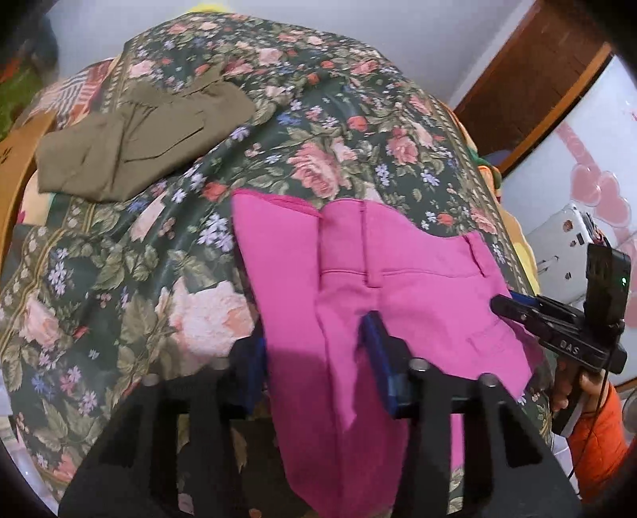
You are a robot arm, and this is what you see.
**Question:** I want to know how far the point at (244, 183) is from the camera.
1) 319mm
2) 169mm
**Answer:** 2)

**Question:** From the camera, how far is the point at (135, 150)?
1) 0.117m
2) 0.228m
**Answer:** 2)

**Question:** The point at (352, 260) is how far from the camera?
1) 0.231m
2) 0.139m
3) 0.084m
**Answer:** 2)

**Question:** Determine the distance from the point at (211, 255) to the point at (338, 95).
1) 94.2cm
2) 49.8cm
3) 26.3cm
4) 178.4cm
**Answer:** 3)

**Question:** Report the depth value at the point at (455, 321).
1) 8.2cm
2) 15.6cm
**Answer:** 2)

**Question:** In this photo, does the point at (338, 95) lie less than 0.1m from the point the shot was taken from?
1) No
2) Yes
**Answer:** 1)

